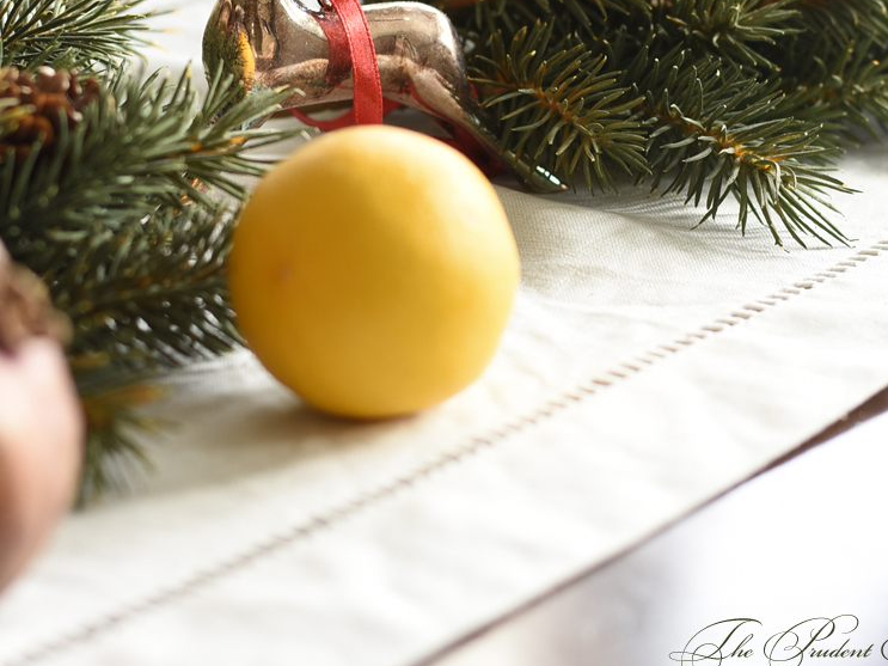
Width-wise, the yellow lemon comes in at 6 cm.
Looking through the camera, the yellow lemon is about 46 cm away.
